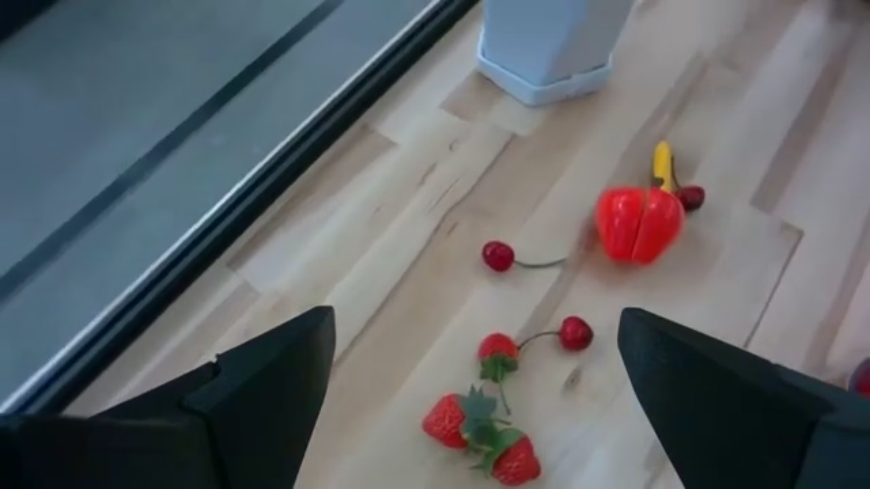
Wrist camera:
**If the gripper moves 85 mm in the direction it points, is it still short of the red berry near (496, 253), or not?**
Yes.

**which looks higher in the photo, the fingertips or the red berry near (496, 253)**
In the photo, the red berry near (496, 253) appears higher than the fingertips.

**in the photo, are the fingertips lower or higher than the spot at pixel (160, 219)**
In the photo, the fingertips appear lower than the spot at pixel (160, 219).

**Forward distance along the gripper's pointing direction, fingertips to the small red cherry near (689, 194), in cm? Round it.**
23 cm.

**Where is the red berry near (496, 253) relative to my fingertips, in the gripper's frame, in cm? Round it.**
It's 3 cm right, 6 cm down and 20 cm forward.

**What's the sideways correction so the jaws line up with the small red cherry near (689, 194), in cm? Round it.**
Just about 18 cm right.

